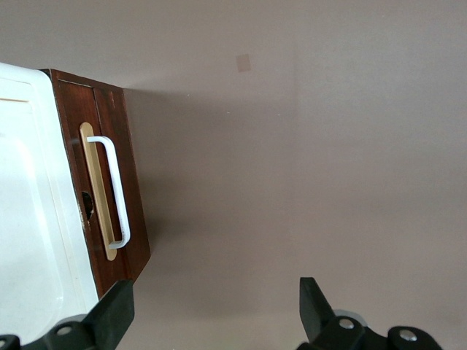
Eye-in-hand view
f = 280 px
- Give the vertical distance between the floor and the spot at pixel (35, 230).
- It's 28.4 centimetres up.
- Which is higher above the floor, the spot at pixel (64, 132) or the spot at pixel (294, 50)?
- It's the spot at pixel (64, 132).
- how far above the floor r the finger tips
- The tips are 40.5 centimetres up.
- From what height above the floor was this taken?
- It's 55.2 centimetres up.
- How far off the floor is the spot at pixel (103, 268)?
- Its height is 19.1 centimetres.
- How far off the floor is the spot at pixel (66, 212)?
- It's 23.4 centimetres up.
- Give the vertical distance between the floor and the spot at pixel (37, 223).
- Its height is 28.0 centimetres.
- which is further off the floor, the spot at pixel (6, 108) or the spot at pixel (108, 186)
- It's the spot at pixel (6, 108).
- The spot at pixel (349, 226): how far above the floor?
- It's 0.0 centimetres up.
